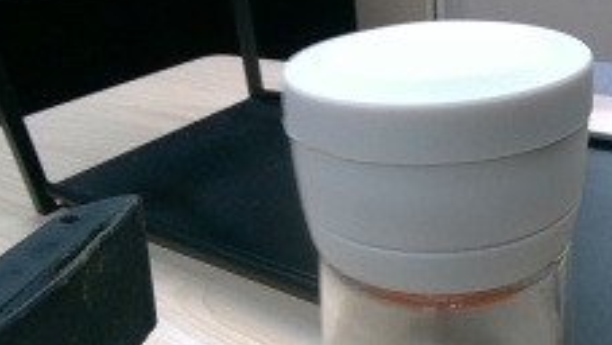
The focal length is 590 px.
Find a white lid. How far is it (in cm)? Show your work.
Location: (446, 268)
Opposite edges: (295, 157), (583, 157)
Apparent size = 583 - 295 = 288 px
Actual size ~ 4.8 cm
Distance = focal length * actual size / apparent size = 590 * 4.8 / 288 = 9.8 cm
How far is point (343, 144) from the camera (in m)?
0.09
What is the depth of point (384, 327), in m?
0.11
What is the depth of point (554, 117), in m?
0.09
